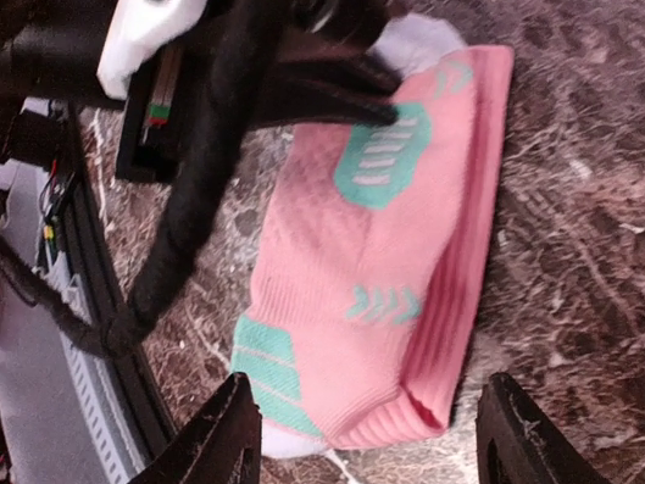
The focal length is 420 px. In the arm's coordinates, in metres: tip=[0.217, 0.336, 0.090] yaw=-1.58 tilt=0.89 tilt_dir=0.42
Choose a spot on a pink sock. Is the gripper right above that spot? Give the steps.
Pink sock: pixel (351, 337)
Spot straight below the gripper: (467, 353)
Gap right in the image ≈ -0.039 m
Gap up in the image ≈ 0.006 m
Image right, in the arm's axes = (cos(yaw), sin(yaw)) = (cos(-1.58), sin(-1.58)) = (-0.009, -1.000)
Image up, in the arm's axes = (-sin(yaw), cos(yaw)) = (1.000, -0.009)
Move = gap right × image right + gap up × image up = -0.039 × (-0.009, -1.000) + 0.006 × (1.000, -0.009) = (0.006, 0.039) m
Goal = tip + move = (0.217, 0.336) + (0.006, 0.039) = (0.223, 0.375) m
Length of the move = √(0.006² + 0.039²) = 0.039 m
Lined up (within 0.02 m)? 0.039 ≥ 0.02, so no
